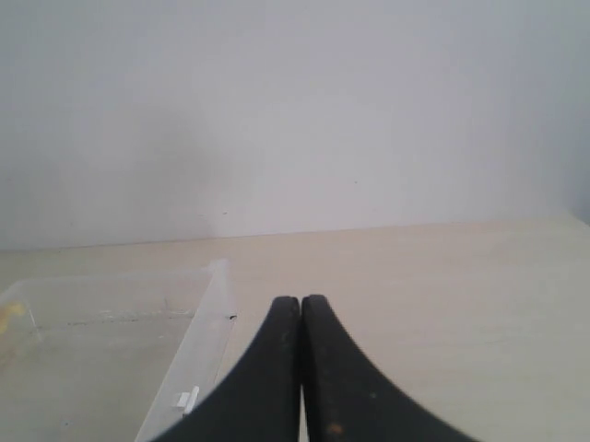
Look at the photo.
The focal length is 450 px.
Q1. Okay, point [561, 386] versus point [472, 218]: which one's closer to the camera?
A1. Point [561, 386] is nearer.

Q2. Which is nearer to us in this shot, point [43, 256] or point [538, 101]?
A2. Point [538, 101], by the look of it.

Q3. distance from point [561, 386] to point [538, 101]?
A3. About 38.1 cm, straight-line.

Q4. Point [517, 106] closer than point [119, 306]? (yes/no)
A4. no

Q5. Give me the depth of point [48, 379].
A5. Point [48, 379] sits about 44.2 cm away.

